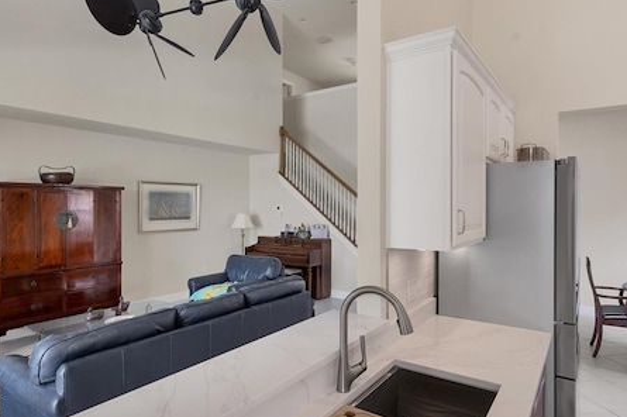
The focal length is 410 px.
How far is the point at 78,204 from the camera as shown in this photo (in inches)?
190

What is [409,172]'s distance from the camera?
182cm

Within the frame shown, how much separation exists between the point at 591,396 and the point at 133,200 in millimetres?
5706

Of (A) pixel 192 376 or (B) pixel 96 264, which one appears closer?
(A) pixel 192 376

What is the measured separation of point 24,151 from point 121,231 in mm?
1414

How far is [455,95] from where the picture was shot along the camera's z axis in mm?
1678

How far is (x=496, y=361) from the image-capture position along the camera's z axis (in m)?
1.65

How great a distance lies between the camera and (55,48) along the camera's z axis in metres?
4.34

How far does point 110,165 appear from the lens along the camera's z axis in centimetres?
563

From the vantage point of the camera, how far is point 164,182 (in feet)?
20.5

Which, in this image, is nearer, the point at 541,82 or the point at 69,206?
the point at 541,82

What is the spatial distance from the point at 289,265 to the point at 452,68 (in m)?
5.11

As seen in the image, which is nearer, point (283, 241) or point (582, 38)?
point (582, 38)

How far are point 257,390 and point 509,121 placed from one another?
250 cm

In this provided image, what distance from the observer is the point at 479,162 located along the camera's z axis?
6.78 ft

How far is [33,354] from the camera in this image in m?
2.31

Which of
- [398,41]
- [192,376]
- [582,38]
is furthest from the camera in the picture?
[582,38]

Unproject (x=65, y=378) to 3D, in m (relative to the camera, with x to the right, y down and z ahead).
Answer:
(-1.25, 0.86, 2.16)

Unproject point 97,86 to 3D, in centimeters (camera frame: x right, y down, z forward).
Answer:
(-242, -138, 470)

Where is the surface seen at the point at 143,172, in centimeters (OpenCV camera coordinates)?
(-244, -53, 599)

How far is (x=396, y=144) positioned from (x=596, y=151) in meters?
4.84

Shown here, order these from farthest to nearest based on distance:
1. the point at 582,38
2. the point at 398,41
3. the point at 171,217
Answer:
the point at 171,217 > the point at 582,38 > the point at 398,41

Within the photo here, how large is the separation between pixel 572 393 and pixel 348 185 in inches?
211
